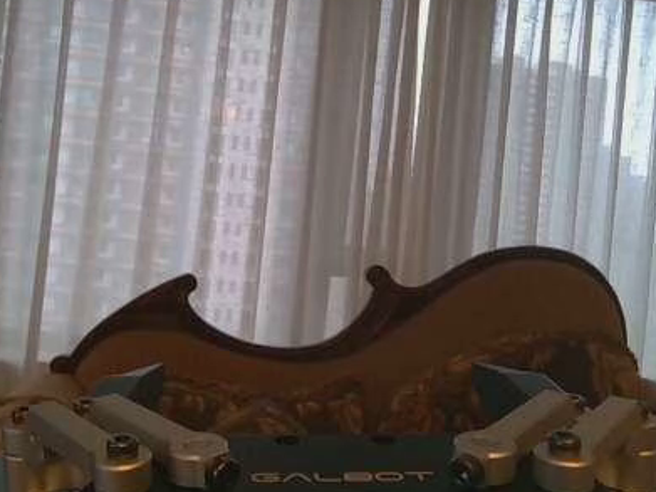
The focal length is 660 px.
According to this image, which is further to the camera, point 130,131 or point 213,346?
point 130,131

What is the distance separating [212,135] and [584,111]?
60.02 inches

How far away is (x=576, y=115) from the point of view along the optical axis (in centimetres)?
273.3

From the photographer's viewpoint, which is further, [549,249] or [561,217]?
[561,217]

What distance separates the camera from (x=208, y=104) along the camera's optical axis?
2.423 meters

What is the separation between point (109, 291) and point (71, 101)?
70.8cm

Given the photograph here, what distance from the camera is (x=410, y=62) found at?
102.14 inches

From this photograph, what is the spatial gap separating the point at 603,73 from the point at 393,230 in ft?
3.638

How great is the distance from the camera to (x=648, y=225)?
2.783 meters

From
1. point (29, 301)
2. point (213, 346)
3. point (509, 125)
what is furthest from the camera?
point (509, 125)

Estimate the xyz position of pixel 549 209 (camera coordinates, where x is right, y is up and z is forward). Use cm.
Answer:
(89.8, 15.4, 271.9)

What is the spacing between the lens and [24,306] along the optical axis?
7.604 feet

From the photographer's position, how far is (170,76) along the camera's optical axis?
7.843 feet

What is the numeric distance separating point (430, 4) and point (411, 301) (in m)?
1.304

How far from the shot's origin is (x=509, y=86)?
2.686 metres

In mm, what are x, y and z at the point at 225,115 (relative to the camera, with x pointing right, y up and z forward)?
(-384, 495, 2436)

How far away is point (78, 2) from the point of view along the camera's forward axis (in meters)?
2.319
